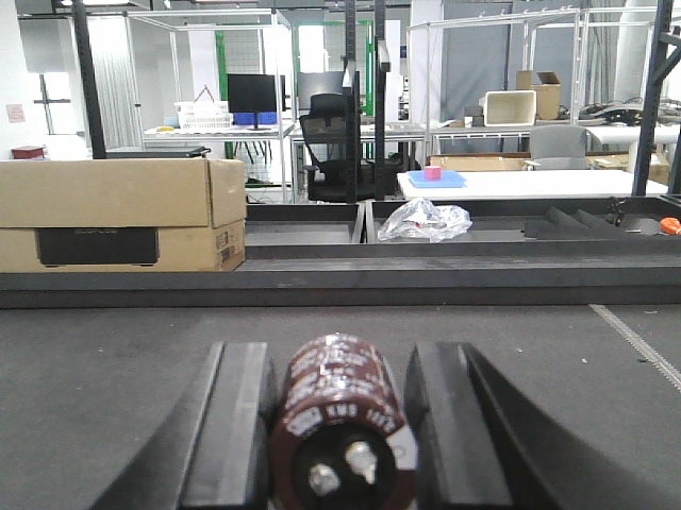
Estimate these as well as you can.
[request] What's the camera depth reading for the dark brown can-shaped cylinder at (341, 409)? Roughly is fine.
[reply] about 94 millimetres
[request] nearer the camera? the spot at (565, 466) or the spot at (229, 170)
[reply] the spot at (565, 466)
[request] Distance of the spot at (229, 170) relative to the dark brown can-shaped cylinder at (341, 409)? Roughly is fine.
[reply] about 1021 millimetres
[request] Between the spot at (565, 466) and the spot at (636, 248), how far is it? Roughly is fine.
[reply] about 1265 millimetres
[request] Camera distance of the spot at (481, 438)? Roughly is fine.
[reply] about 81 millimetres
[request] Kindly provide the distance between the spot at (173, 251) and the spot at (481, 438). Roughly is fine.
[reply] about 982 millimetres
